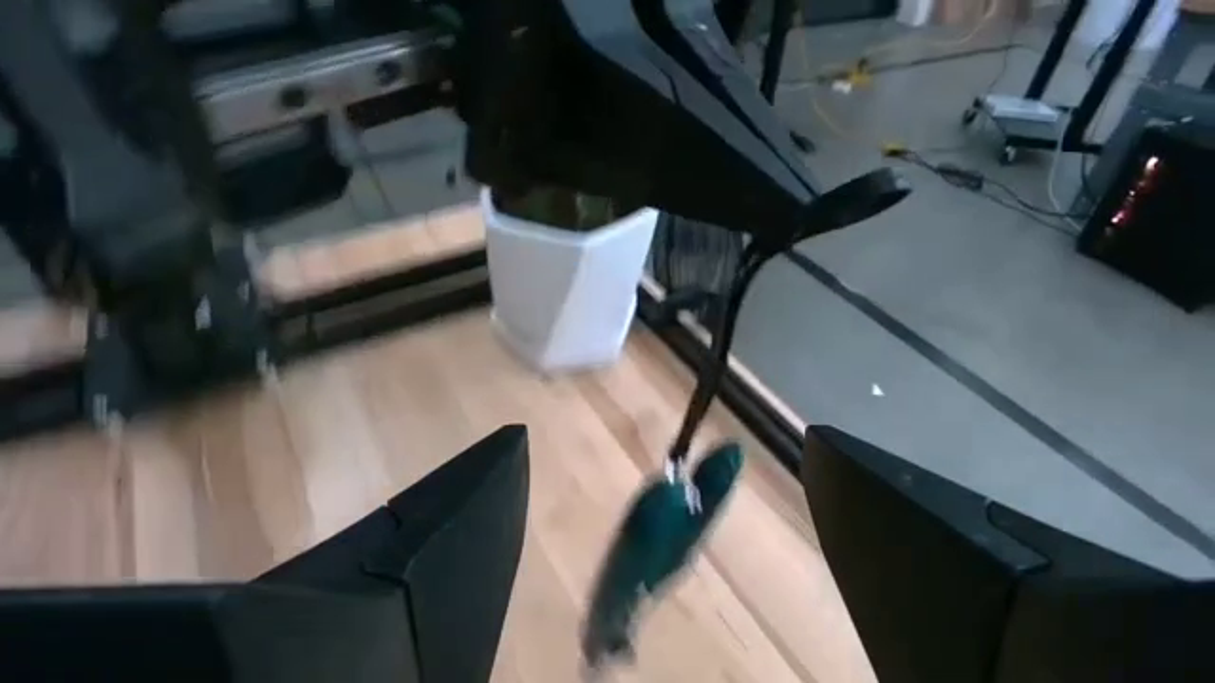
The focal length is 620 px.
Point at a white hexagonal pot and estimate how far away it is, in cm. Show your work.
Pixel: (566, 283)
Opposite edges: (491, 278), (634, 293)
Span in the image = √((634 − 491)² + (293 − 278)²) = 144 px
Actual span ≈ 11.4 cm
Distance = focal length × actual span ÷ span in the image = 620 × 11.4 ÷ 144 = 49.1 cm
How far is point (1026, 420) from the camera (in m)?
1.69
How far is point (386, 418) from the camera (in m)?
0.47
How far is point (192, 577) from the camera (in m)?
0.37
